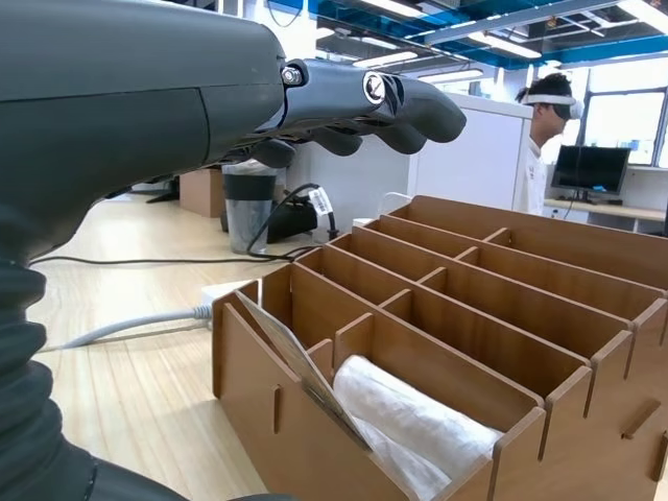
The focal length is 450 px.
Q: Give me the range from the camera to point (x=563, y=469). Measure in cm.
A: about 15.6 cm
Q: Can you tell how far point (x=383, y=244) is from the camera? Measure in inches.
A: about 11.4 in
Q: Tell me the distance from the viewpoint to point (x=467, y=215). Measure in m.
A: about 0.292 m
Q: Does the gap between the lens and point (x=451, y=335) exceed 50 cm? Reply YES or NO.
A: NO
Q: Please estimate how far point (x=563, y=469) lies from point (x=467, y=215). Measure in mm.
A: about 169 mm
